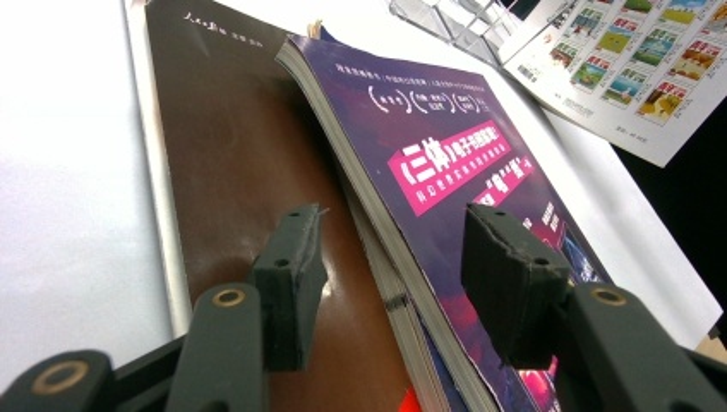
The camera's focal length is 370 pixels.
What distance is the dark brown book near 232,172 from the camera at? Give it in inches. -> It's roughly 4.6 inches from the lens.
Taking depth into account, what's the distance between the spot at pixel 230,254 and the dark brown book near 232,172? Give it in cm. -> About 2.8 centimetres, straight-line.
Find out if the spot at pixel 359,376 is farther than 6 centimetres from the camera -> Yes.
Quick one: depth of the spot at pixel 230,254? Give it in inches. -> 4.1 inches.
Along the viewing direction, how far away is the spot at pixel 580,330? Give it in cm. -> That's 6.2 centimetres.
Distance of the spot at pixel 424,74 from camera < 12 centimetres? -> No.
